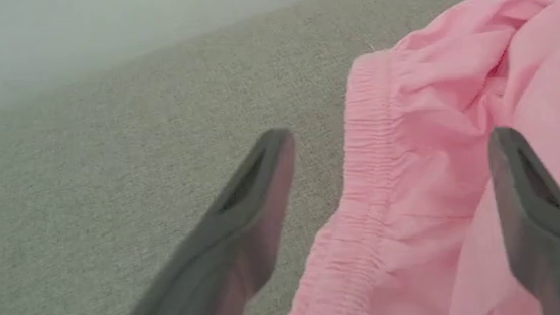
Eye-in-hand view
How far is pixel column 197, row 104 from me, looking through this camera? Reply in plain English.
The distance between the lens and pixel column 197, row 104 is 11.7 inches.
Checking: how far is pixel column 382, row 185 from my camera right now? Reply in plain English.
The camera's distance to pixel column 382, row 185 comes out to 7.8 inches.
Find the distance between pixel column 9, row 23 and the camera. Reply in plain English.
Along the camera's viewing axis, pixel column 9, row 23 is 18.1 inches out.
What distance separates pixel column 87, row 58 from the camera? Reply in plain English.
From the viewpoint of this photo, pixel column 87, row 58 is 19.9 inches away.
